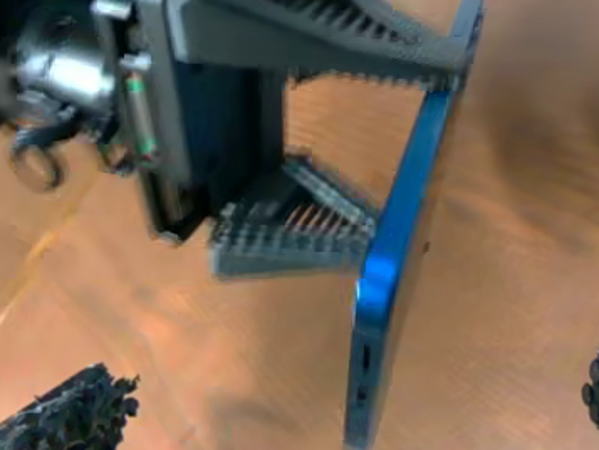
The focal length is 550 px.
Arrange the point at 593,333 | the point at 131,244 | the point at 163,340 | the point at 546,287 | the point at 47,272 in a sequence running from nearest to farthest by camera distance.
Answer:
the point at 593,333 < the point at 546,287 < the point at 163,340 < the point at 131,244 < the point at 47,272

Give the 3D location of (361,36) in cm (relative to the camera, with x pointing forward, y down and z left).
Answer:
(14.8, -5.2, -1.7)

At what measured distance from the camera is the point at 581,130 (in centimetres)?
33.9

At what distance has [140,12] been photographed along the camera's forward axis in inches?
5.39

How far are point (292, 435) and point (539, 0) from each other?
376 mm

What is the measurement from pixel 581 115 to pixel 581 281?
116 mm

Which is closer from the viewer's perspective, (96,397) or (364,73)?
(96,397)

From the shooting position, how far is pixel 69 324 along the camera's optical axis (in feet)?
2.114

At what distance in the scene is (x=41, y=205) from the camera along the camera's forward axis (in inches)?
30.95

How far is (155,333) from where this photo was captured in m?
0.533

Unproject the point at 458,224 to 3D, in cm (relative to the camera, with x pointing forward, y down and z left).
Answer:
(36.8, -0.1, -10.9)

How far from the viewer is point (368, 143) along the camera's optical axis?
462mm

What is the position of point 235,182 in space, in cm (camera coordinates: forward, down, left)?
(21.8, -1.7, 2.5)

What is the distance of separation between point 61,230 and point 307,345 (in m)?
0.513

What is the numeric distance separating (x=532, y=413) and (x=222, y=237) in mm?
197

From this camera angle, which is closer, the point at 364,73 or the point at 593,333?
the point at 364,73

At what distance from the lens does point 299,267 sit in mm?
203

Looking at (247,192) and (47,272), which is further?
(47,272)

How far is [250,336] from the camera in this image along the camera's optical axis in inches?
17.61

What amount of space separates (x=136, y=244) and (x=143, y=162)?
1.557 feet

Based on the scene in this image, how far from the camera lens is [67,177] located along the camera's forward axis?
792 millimetres

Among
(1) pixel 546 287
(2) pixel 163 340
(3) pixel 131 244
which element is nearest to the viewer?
(1) pixel 546 287

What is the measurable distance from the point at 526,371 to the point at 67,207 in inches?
27.34
